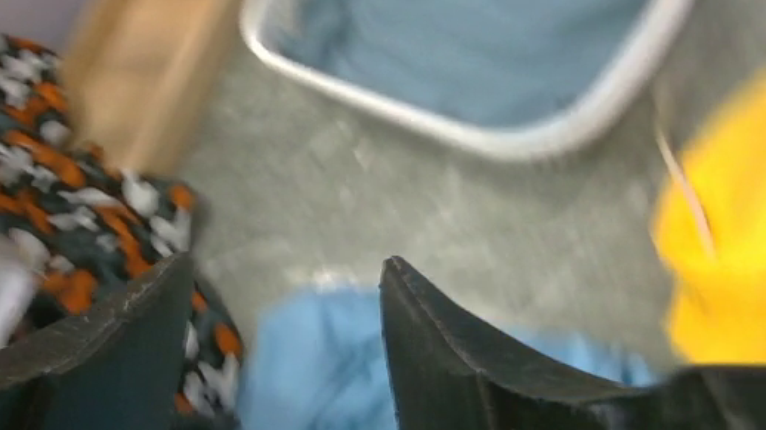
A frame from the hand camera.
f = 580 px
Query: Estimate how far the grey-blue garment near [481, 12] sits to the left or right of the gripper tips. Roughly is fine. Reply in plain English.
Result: Roughly 6 inches to the right for the grey-blue garment near [481, 12].
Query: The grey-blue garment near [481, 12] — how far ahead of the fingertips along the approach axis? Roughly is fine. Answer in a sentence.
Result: It's 14 inches.
